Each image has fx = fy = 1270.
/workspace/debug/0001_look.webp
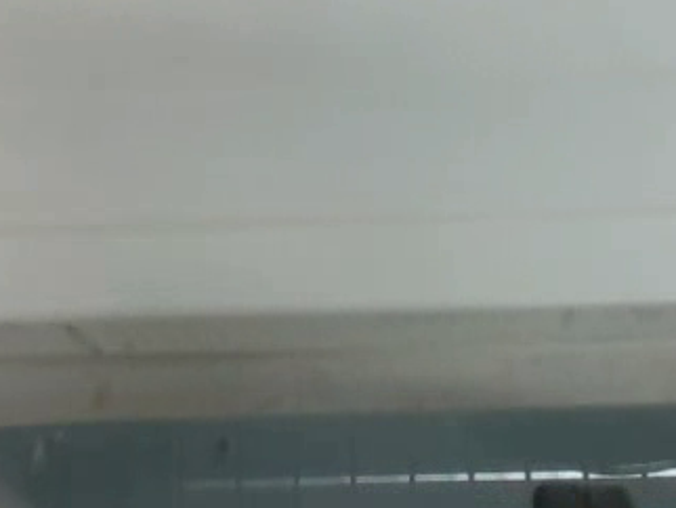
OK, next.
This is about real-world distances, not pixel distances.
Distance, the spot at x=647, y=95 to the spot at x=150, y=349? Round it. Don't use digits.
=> Twelve centimetres.
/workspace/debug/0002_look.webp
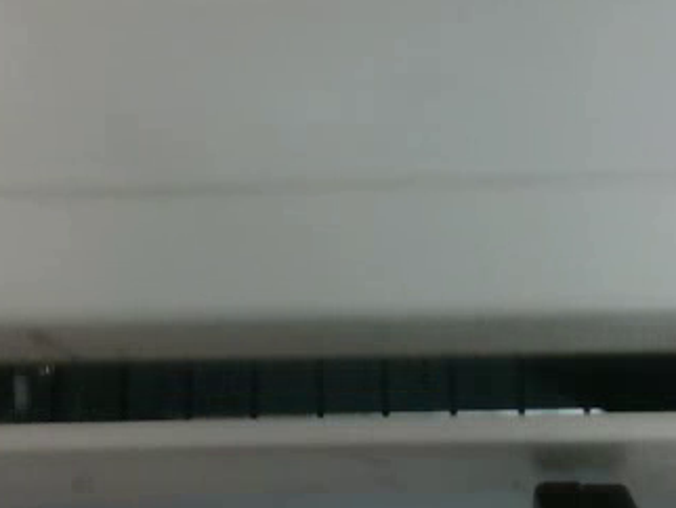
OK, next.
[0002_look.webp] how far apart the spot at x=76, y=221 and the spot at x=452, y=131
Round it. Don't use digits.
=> Six centimetres.
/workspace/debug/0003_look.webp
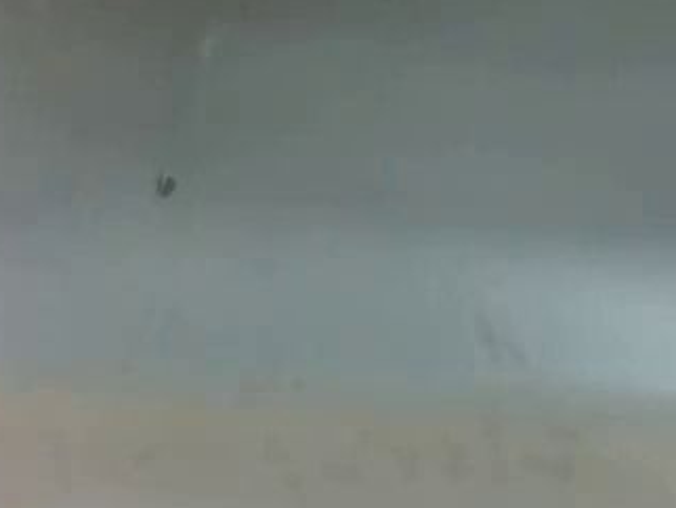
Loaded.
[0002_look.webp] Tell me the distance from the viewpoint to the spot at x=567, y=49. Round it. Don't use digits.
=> Nineteen centimetres.
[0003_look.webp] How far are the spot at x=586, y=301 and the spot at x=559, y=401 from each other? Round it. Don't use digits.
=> Three centimetres.
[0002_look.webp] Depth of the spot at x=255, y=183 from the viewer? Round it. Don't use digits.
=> Eighteen centimetres.
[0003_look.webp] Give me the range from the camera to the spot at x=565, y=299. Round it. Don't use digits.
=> Thirty-two centimetres.
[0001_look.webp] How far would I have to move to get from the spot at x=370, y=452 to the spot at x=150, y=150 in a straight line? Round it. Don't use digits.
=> Twenty-nine centimetres.
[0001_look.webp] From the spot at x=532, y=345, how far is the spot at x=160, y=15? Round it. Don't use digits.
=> Eleven centimetres.
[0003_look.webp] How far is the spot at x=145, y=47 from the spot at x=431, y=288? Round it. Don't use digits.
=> Ten centimetres.
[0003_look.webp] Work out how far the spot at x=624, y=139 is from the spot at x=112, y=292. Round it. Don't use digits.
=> Fourteen centimetres.
